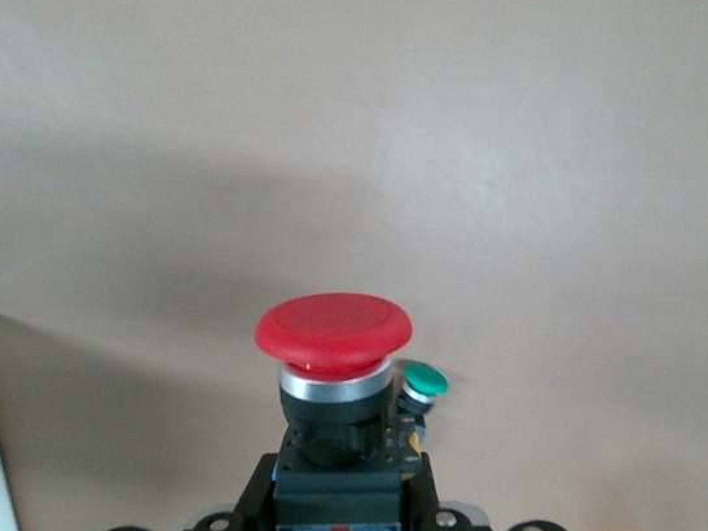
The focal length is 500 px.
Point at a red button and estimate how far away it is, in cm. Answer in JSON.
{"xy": [338, 336], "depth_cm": 12.3}
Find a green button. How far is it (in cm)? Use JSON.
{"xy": [423, 378], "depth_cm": 40.1}
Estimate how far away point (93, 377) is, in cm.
41.8
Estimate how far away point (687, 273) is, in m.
0.41
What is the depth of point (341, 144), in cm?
38.1
